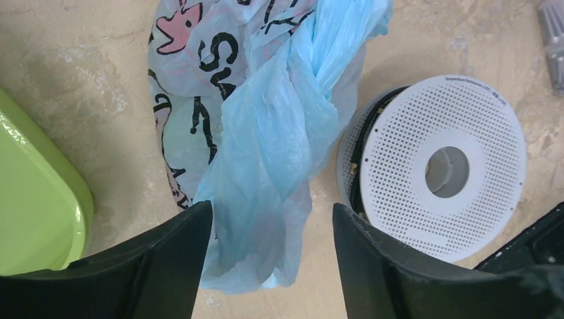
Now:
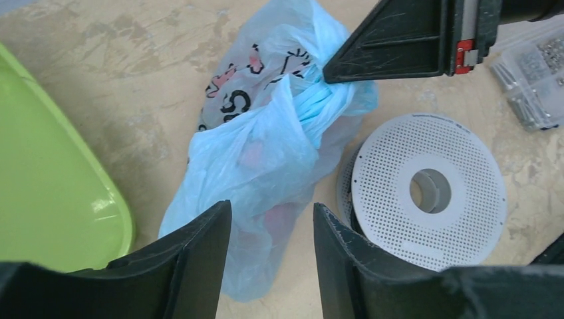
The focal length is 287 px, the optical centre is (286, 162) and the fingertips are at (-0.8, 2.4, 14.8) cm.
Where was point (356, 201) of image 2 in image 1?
[364, 183]
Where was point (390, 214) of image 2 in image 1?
[400, 200]
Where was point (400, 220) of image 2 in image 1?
[409, 206]
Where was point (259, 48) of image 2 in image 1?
out of view
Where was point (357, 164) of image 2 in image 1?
[371, 139]
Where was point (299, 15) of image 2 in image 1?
out of view
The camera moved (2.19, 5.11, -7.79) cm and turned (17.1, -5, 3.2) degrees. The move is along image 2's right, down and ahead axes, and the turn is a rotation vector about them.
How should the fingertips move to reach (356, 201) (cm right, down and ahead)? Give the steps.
Same point in image 1: (364, 183)
Lens distortion: small
Corrected for the turn = (364, 183) rotated by (-17.1, 5, -3.2) degrees = (402, 270)
Parallax in y = 270 - 201 = 69 px
Pixels from centre = 270 - 162 = 108 px
Depth = (focal length * move down - pixels from centre * move ahead) / parallax = (287 * 5.11 - 108 * (-7.79)) / 69 = (1466.57 - (-841.32)) / 69 = 2307.89 / 69 = 33.4 cm
Right of the camera ≈ 8.2 cm
Down from the camera ≈ 4.7 cm
From the fingertips = (right, down, depth) - fingertips = (8.2, 4.7, 33.4) - (-0.8, 2.4, 14.8) = (9.0, 2.3, 18.6) cm
Between the fingers? no
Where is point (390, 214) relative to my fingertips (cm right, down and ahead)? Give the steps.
Same point in image 1: (400, 200)
Lens distortion: small
Corrected for the turn = (400, 200) rotated by (-17.1, 5, -3.2) degrees = (447, 289)
Parallax in y = 289 - 214 = 75 px
Pixels from centre = 289 - 162 = 127 px
Depth = (focal length * move down - pixels from centre * move ahead) / parallax = (287 * 5.11 - 127 * (-7.79)) / 75 = (1466.57 - (-989.33)) / 75 = 2455.9 / 75 = 32.7 cm
Right of the camera ≈ 12.0 cm
Down from the camera ≈ 6.1 cm
From the fingertips = (right, down, depth) - fingertips = (12.0, 6.1, 32.7) - (-0.8, 2.4, 14.8) = (12.8, 3.7, 17.9) cm
Between the fingers? no
